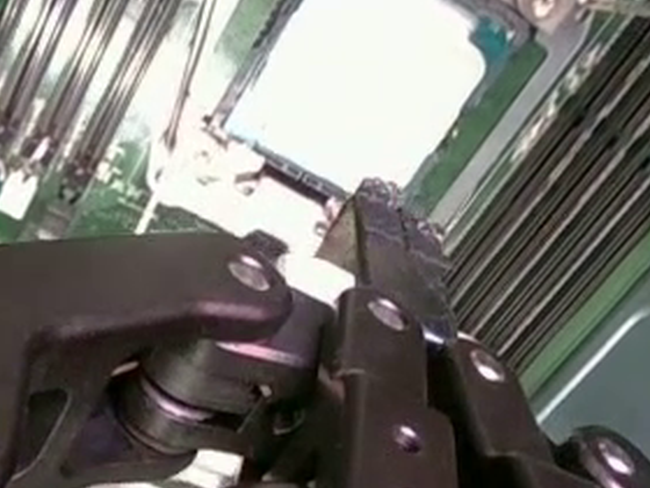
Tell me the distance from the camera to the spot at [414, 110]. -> 0.212 metres
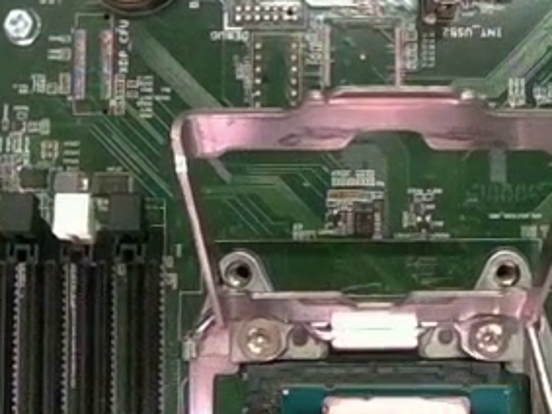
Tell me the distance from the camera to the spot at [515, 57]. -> 0.161 metres
